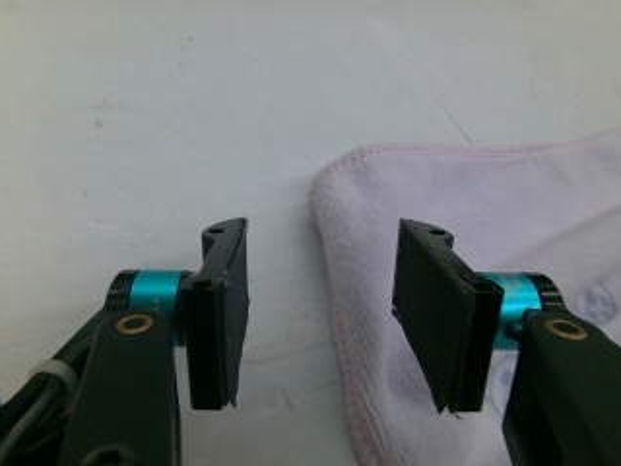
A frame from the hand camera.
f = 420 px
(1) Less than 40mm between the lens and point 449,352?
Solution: no
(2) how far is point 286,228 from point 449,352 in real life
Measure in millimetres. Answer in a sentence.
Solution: I get 73mm.
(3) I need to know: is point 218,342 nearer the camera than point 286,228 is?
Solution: yes
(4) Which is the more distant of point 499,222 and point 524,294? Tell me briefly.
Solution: Point 499,222.
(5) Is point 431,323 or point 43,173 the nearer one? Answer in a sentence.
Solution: I'd say point 431,323.
